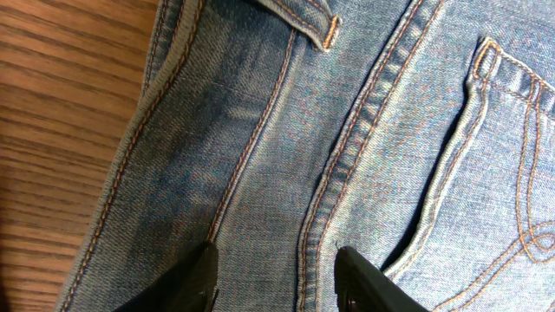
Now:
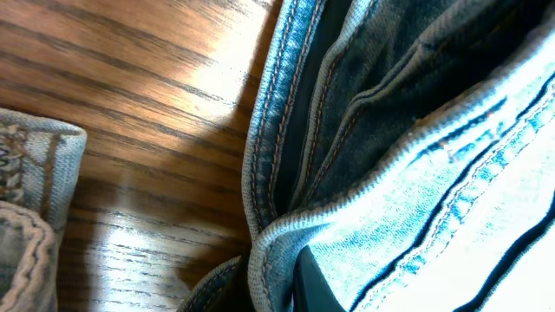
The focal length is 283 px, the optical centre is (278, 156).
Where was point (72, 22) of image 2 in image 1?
out of view
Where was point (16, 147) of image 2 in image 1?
out of view
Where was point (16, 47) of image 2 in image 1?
out of view
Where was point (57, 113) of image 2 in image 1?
out of view
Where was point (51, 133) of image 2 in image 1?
out of view
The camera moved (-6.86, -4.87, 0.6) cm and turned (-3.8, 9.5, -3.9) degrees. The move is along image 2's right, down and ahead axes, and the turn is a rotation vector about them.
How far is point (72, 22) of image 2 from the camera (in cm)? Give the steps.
Same point in image 1: out of view, so can't triangulate
Estimated depth ≈ 6.7 cm
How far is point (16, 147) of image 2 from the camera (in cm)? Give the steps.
Same point in image 1: out of view, so can't triangulate
Estimated depth ≈ 6.3 cm
